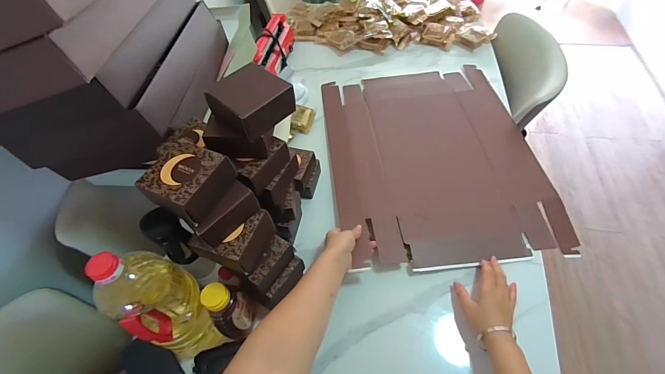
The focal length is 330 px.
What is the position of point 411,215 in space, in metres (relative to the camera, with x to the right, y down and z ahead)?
(0.166, 0.061, 0.686)

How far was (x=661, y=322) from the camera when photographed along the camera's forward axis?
117.2cm

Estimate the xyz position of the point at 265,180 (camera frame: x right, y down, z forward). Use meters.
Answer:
(-0.104, -0.010, 0.501)

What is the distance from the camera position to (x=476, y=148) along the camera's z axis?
2.609 ft

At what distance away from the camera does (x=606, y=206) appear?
146.7 centimetres

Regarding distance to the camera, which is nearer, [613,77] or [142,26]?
[142,26]

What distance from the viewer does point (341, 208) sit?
714 millimetres

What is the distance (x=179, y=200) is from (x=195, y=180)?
0.032 m

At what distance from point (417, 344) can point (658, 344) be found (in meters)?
1.198

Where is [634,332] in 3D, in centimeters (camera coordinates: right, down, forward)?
(110.6, 53.3, 118.9)

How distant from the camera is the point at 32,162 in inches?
22.24

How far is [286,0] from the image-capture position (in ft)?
5.426

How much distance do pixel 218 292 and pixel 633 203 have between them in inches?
71.12

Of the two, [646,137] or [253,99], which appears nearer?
[253,99]

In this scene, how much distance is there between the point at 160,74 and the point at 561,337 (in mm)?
1585

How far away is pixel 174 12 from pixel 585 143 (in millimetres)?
1933

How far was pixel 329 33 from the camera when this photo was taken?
111.1cm

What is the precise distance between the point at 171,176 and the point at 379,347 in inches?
17.17

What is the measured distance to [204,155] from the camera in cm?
43.4

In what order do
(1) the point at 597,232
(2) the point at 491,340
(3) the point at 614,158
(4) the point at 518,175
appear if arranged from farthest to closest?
1. (3) the point at 614,158
2. (1) the point at 597,232
3. (4) the point at 518,175
4. (2) the point at 491,340

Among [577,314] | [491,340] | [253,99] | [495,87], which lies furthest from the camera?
[577,314]

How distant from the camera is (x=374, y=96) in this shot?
938mm
